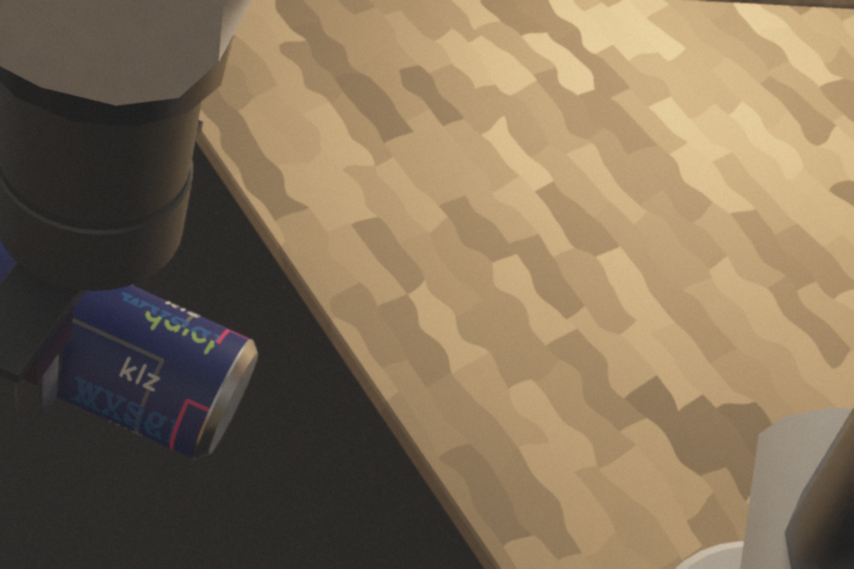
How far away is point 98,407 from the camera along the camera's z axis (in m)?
0.412

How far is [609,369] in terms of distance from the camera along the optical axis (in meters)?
0.646

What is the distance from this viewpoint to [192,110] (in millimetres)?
315

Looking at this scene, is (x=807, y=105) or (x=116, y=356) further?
(x=807, y=105)

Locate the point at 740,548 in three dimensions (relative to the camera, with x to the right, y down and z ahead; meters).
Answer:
(0.164, 0.138, 0.551)

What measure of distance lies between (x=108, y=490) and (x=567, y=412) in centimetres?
91.8

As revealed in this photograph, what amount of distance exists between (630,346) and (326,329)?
193 millimetres

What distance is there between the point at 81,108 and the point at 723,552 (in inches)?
16.16

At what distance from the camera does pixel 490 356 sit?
2.134 ft

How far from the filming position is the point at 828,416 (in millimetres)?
404

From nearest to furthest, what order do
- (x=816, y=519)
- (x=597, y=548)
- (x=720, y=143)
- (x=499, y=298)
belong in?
(x=816, y=519) → (x=597, y=548) → (x=499, y=298) → (x=720, y=143)

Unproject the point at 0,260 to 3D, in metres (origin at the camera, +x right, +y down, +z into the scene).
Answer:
(-0.165, -0.009, 0.407)

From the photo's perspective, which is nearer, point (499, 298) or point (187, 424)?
point (187, 424)

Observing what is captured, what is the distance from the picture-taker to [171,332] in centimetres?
41.1

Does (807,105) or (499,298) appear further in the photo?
(807,105)

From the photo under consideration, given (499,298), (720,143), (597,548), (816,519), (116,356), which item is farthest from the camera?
(720,143)

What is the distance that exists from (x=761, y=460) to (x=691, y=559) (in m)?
0.142

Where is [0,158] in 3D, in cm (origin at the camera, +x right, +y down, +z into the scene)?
(-13.2, -3.9, 32.7)

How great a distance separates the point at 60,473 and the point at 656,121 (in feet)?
3.212

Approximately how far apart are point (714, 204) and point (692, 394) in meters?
0.145

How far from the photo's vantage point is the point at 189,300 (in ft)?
5.015

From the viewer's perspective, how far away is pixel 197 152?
1.672 m

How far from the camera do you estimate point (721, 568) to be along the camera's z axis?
0.546 metres
